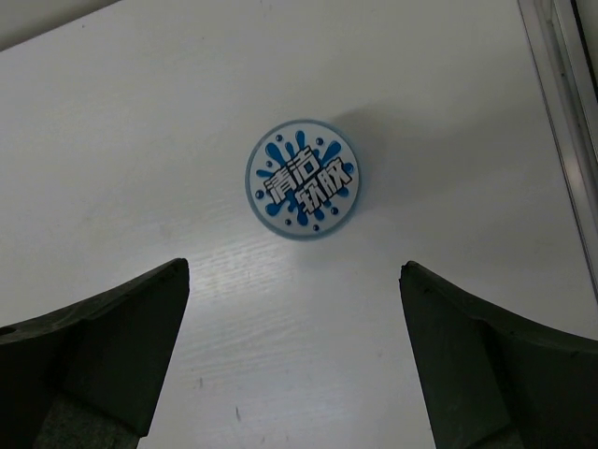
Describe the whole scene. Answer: A small round item with a blue and white top and Chinese lettering sits on a plain, pale surface. Two dark gripper fingers reach in from the lower left and lower right corners. A metal rail or frame edge runs down the right side.
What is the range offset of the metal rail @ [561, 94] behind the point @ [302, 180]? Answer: The metal rail @ [561, 94] is farther from the camera than the point @ [302, 180] by 4.0 centimeters.
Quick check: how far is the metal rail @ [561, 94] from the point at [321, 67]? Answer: The vector from the metal rail @ [561, 94] to the point at [321, 67] has a length of 16.1 centimeters.
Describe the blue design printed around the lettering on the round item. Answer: Blue splashes and droplets
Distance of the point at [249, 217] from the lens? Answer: The point at [249, 217] sits 27.2 centimeters from the camera.
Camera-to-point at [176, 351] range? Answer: The point at [176, 351] has a depth from the camera of 28.9 centimeters.
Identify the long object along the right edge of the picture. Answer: It is a metal rail or frame edge.
